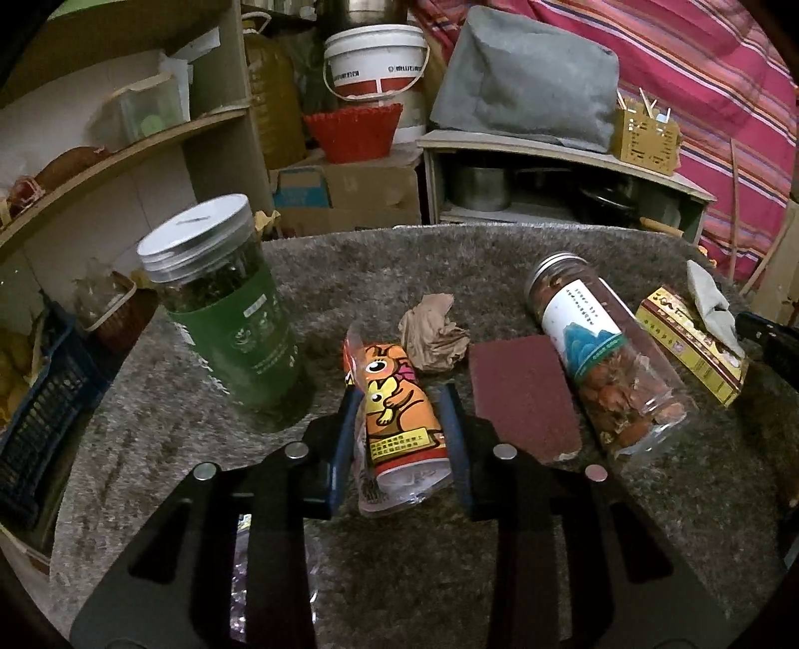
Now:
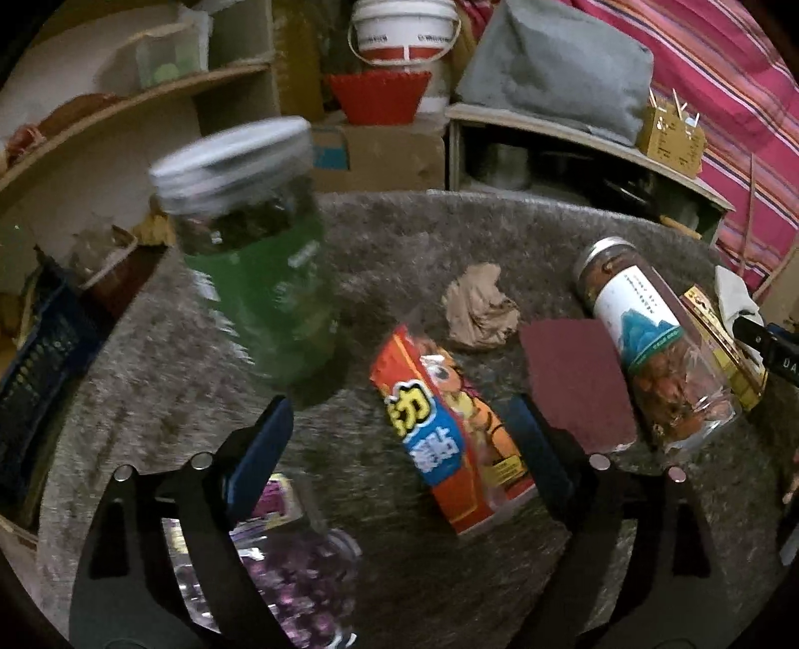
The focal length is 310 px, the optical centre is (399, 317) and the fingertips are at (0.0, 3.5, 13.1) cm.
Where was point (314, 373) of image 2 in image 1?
[280, 400]
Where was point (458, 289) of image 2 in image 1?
[413, 318]
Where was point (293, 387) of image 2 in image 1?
[265, 413]
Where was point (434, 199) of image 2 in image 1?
[396, 235]
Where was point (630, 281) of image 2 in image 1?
[572, 295]
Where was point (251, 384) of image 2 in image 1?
[235, 411]
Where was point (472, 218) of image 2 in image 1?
[431, 249]
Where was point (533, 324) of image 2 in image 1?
[481, 345]
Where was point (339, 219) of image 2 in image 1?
[311, 262]
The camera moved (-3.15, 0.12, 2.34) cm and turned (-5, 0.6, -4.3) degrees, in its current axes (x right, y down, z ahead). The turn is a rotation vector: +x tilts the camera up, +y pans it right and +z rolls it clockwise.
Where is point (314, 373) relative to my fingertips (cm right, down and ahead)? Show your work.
In image 1: (280, 400)
Lens distortion: too large to triangulate
Estimated depth ≈ 13.7 cm
Right of the camera = (x - centre x) · depth / focal length = (314 - 399) · 13.7 / 310 = -3.8 cm
Down from the camera = (y - centre y) · depth / focal length = (373 - 317) · 13.7 / 310 = 2.5 cm
Offset = (right, down, depth) - fingertips = (-3.8, 2.5, 13.7) - (0.0, 3.5, 13.1) = (-3.8, -1.0, 0.6) cm
Between the fingers? maybe
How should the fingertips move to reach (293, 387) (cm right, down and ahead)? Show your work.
In image 1: (265, 413)
Lens distortion: too large to triangulate
Estimated depth ≈ 13.7 cm
Right of the camera ≈ -5.0 cm
Down from the camera ≈ 3.3 cm
Offset = (right, down, depth) - fingertips = (-5.0, 3.3, 13.7) - (0.0, 3.5, 13.1) = (-5.0, -0.2, 0.6) cm
Between the fingers? maybe
